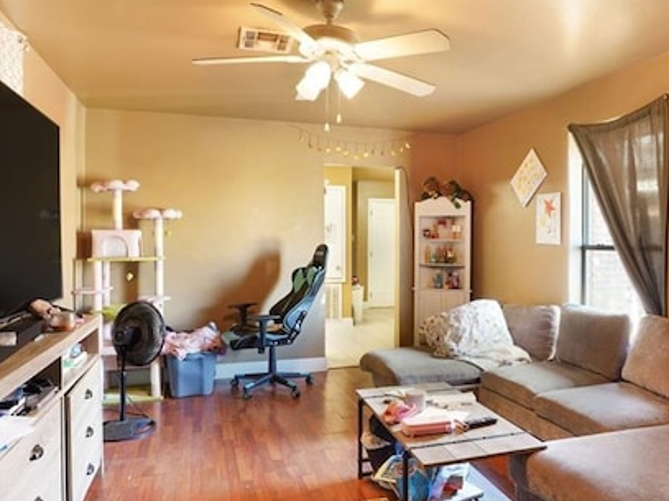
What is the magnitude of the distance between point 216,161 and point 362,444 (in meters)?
3.06

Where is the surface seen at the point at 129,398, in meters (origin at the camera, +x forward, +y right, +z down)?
(4.29, -1.65, 1.20)

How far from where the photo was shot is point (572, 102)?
140 inches

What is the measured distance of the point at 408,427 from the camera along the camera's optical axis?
215 centimetres

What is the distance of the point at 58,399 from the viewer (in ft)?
7.05

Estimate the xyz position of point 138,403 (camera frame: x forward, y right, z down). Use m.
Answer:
(4.16, -1.52, 1.21)

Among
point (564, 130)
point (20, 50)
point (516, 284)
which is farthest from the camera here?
point (516, 284)

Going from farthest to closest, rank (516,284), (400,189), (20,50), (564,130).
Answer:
(400,189) > (516,284) > (564,130) > (20,50)

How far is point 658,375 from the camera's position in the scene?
99.9 inches

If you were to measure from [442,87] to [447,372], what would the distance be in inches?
81.6

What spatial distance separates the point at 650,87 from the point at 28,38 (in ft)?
11.9

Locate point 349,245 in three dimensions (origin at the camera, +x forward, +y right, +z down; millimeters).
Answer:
(7700, 255, -79)

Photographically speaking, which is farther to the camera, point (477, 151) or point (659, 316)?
point (477, 151)

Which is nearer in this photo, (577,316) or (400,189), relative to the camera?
(577,316)

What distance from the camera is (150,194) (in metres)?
4.66

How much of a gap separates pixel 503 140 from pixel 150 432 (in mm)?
3727

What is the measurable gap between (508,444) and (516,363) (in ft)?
5.16

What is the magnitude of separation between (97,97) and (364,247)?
482 centimetres

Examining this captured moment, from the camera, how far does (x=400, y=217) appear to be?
17.2 feet

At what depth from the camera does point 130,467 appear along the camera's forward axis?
3004mm

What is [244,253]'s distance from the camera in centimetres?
486

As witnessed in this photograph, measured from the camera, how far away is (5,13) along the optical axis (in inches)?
104
